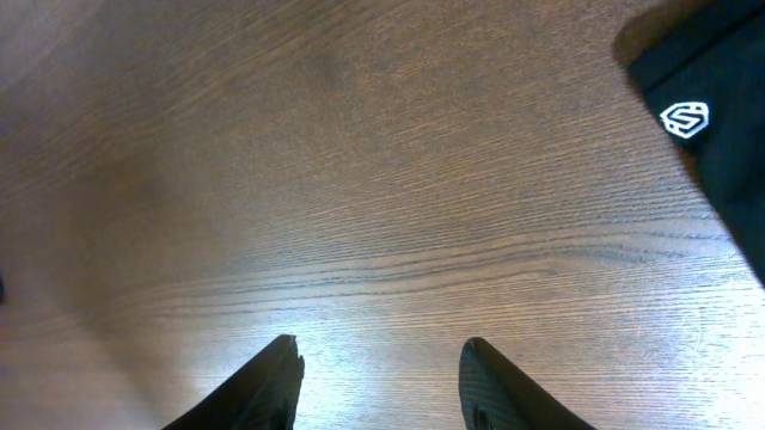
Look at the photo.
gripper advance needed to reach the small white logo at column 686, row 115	10.0 cm.
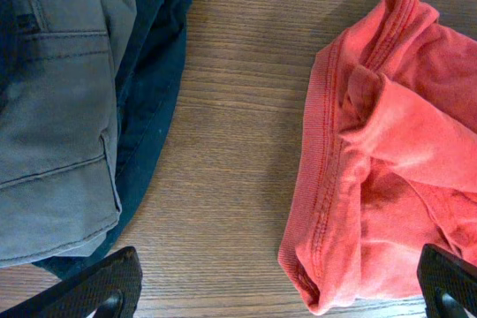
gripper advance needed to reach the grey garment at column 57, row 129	5.1 cm.
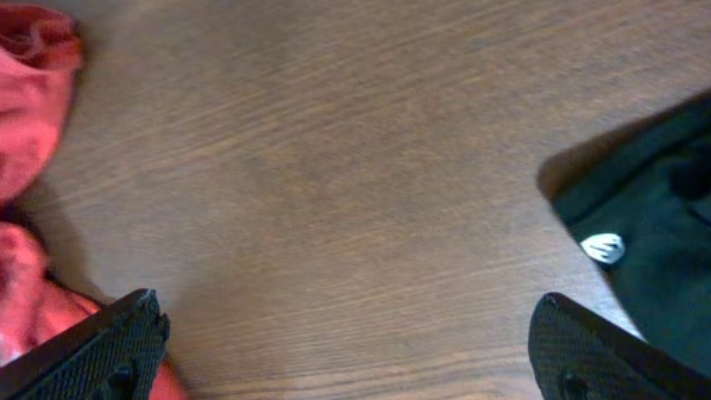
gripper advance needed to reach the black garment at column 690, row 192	11.1 cm.
